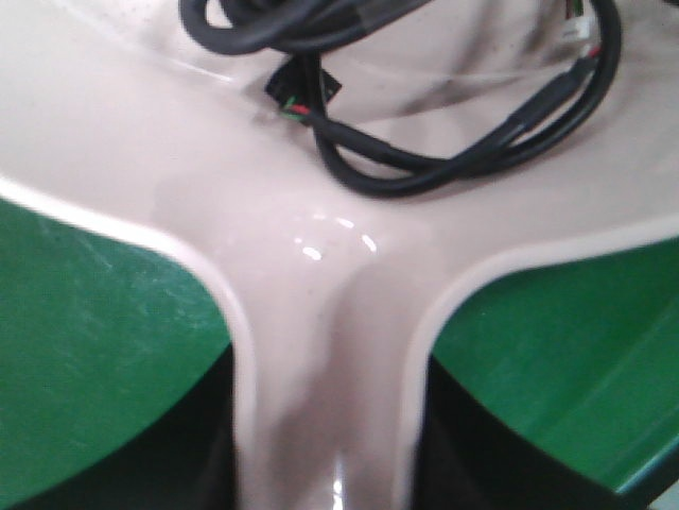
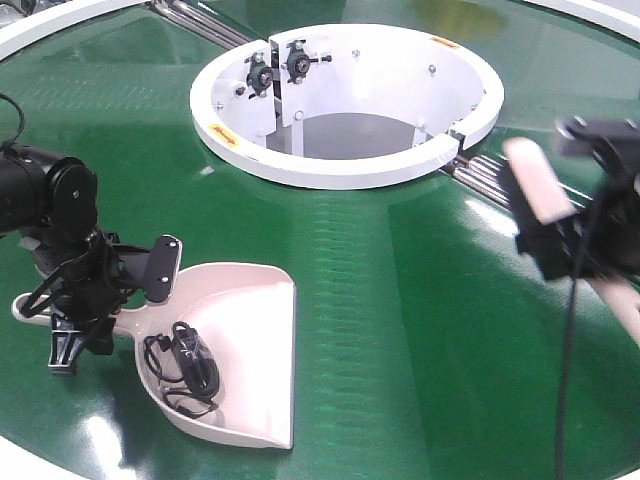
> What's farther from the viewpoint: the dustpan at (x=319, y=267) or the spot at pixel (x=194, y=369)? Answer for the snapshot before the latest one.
The spot at pixel (x=194, y=369) is further.
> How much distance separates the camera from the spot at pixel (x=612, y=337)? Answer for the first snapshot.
It's 16.3 cm away.
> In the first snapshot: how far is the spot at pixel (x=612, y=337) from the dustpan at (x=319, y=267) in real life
10.5 cm
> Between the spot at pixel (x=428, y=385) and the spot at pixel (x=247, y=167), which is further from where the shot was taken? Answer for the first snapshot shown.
The spot at pixel (x=247, y=167), it's more distant.
